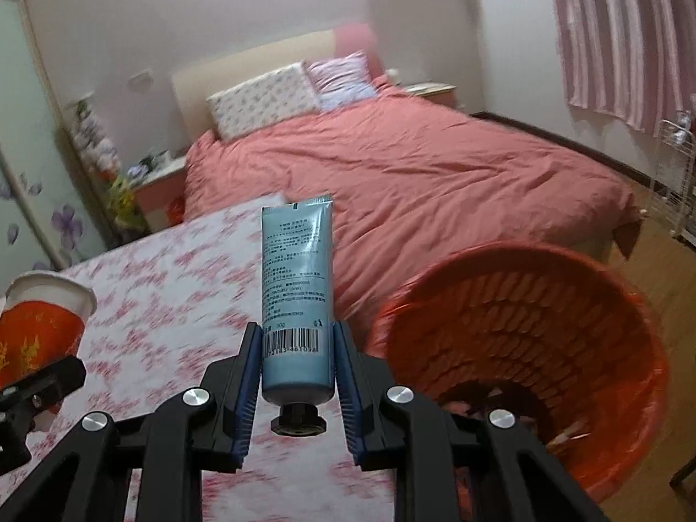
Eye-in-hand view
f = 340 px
Q: Looking at the pale blue tube near <298, 231>, how wide is it? Measure in inches. Answer in JSON.
A: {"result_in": 1.0}
Q: how far is the basket near <524, 328> from the pale blue tube near <298, 231> in real life
Measure in inches. Answer in JSON.
A: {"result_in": 13.6}
